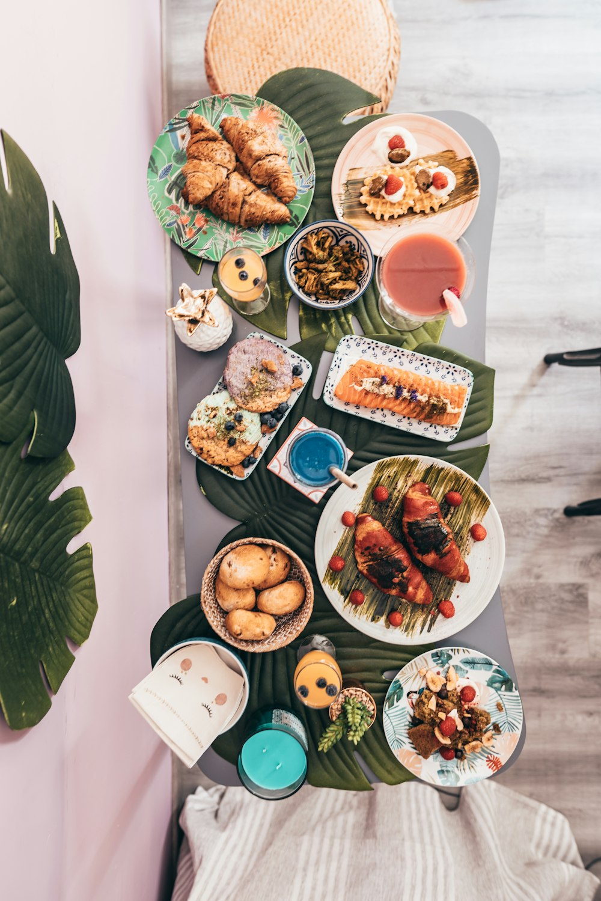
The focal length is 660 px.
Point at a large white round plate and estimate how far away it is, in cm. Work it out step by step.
Position in the image: (391, 519)
Edges: (389, 644), (433, 458)
Span in pixels = √((433 − 389)² + (644 − 458)²) = 191 px
Actual span ≈ 27.1 cm
Distance from the camera = focal length × actual span / span in pixels = 660 × 27.1 / 191 = 93.6 cm
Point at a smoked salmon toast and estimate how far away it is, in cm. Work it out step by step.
Position in the image: (402, 393)
Edges: (341, 378), (462, 406)
Span in pixels = √((462 − 341)² + (406 − 378)²) = 124 px
Actual span ≈ 17.8 cm
Distance from the camera = focal length × actual span / span in pixels = 660 × 17.8 / 124 = 94.7 cm
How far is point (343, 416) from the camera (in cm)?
96.3
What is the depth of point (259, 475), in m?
0.962
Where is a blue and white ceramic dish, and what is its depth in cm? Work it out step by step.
Position in the image: (399, 362)
Edges: (332, 362), (466, 407)
Span in pixels = √((466 − 332)² + (407 − 362)²) = 141 px
Actual span ≈ 20.3 cm
Distance from the camera = focal length × actual span / span in pixels = 660 × 20.3 / 141 = 95.0 cm
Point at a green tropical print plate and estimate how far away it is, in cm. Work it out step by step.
Position in the image: (199, 218)
Edges: (163, 227), (297, 124)
Span in pixels = √((297 − 163)² + (227 − 124)²) = 169 px
Actual span ≈ 24.7 cm
Distance from the camera = focal length × actual span / span in pixels = 660 × 24.7 / 169 = 96.5 cm
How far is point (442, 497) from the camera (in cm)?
93.8
